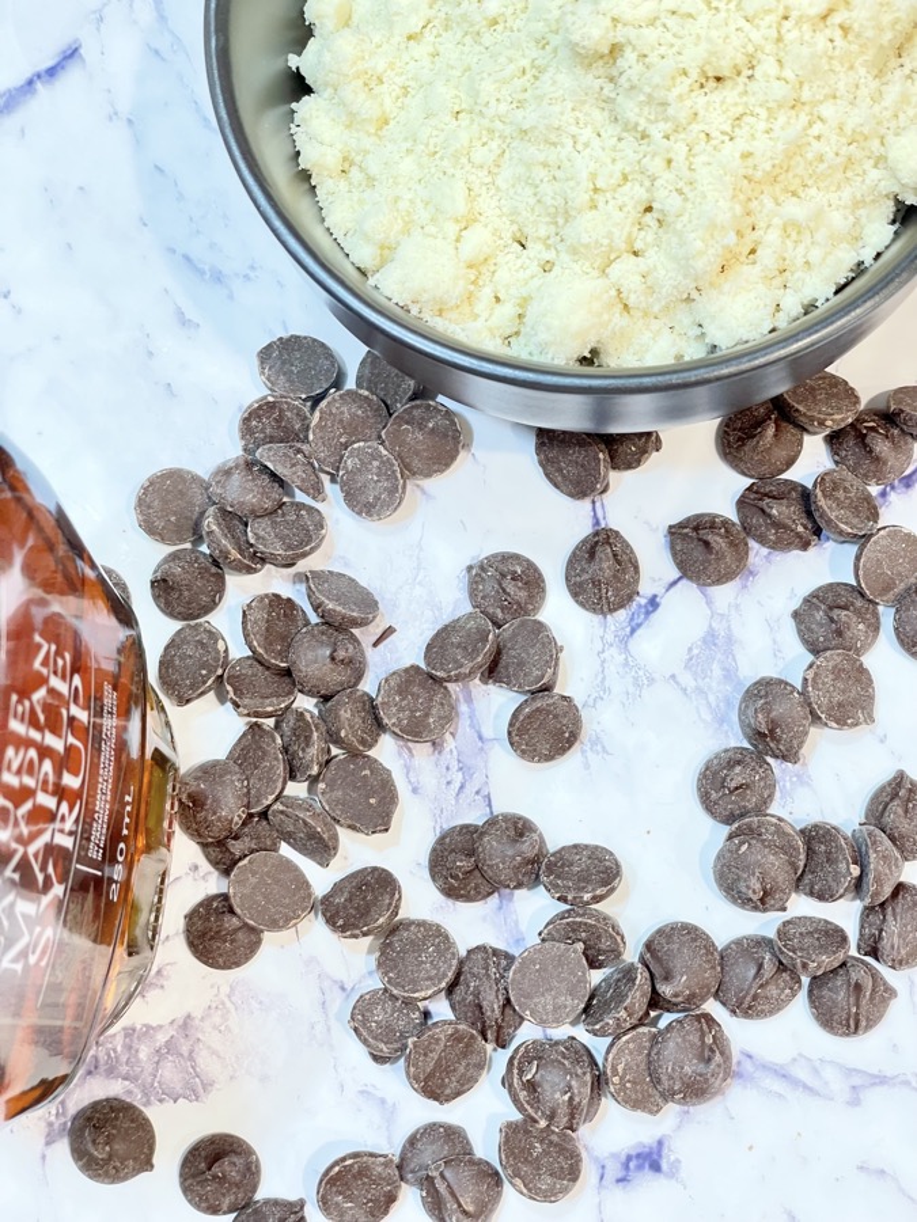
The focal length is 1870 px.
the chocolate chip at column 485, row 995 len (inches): 0.7
